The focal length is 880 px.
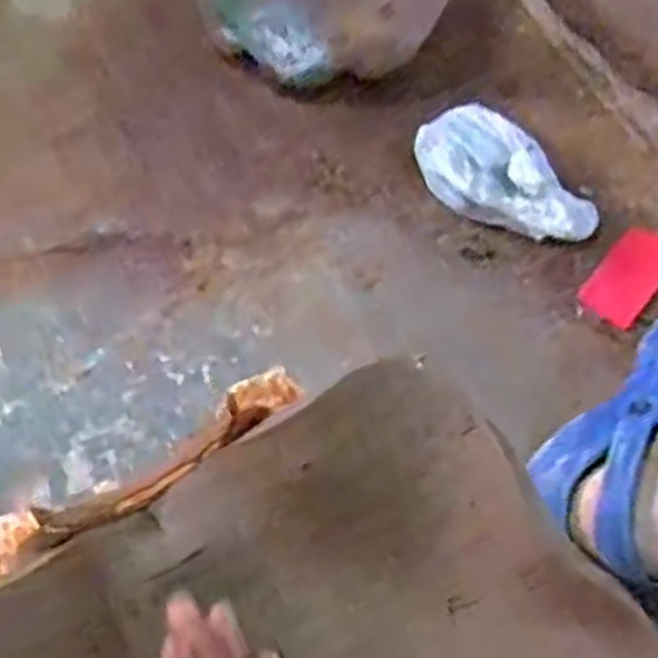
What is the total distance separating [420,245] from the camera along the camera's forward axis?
2.390 ft

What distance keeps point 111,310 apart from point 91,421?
94 mm

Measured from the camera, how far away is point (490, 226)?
74.1 cm

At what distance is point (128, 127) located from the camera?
2.452ft

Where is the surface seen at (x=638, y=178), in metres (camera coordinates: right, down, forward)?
(0.268, -0.131, 0.802)

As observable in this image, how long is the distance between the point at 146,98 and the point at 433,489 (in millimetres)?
479

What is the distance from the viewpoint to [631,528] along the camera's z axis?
0.530 m

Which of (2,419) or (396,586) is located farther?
(2,419)

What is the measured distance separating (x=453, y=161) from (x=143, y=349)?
291mm

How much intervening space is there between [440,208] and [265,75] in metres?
0.209

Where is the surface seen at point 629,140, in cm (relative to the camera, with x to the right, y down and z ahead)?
(26.8, -16.9, 82.3)

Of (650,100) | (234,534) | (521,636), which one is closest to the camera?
(521,636)

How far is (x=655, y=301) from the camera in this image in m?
0.713

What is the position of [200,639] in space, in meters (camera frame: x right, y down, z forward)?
(-0.057, 0.139, 0.391)

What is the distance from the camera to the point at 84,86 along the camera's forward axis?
759 mm

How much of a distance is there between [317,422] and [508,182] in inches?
13.96

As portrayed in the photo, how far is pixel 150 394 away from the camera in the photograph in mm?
623

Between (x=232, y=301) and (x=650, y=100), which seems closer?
(x=232, y=301)

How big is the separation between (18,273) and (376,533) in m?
0.371

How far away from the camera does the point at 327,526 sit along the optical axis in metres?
0.460

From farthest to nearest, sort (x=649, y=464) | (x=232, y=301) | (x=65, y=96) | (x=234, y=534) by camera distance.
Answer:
(x=65, y=96) → (x=232, y=301) → (x=649, y=464) → (x=234, y=534)

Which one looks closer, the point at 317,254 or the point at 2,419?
the point at 2,419

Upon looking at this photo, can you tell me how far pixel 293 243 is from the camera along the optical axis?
2.357 feet
